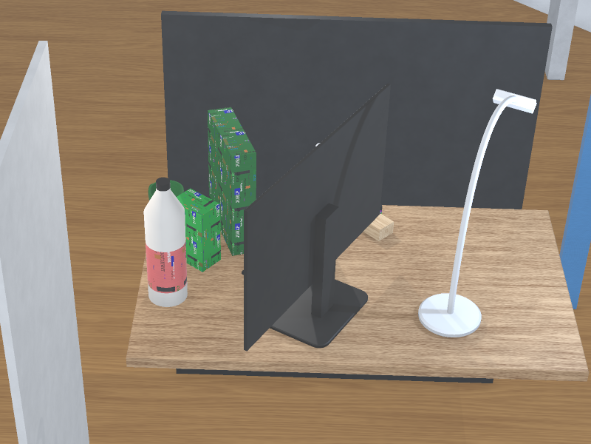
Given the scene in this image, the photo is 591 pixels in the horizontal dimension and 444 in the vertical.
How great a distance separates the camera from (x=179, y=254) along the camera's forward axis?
2684 mm

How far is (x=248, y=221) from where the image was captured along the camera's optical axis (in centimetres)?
231.6

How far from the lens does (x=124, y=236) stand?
4484 mm

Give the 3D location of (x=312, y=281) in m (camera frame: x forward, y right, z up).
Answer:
(2.681, 0.036, -0.130)

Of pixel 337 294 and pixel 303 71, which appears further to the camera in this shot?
pixel 303 71

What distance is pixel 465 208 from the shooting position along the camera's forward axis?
2.594m

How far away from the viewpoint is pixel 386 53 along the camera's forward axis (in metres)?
3.222

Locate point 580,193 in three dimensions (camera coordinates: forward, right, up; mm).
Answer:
(3929, 909, 91)

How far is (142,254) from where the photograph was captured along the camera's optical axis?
4.402 meters

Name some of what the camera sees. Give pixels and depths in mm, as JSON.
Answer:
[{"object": "box", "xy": [230, 174], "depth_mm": 2780}, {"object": "monitor", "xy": [314, 232], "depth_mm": 2602}]

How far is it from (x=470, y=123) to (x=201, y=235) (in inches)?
36.63

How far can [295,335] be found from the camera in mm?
2676

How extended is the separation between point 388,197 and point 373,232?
53.3 cm

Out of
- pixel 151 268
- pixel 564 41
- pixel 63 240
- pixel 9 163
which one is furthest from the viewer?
pixel 564 41

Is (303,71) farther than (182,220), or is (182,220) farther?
(303,71)

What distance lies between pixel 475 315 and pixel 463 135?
2.547 feet

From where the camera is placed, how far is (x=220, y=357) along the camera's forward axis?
2.629m

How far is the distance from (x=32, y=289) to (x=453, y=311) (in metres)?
0.944
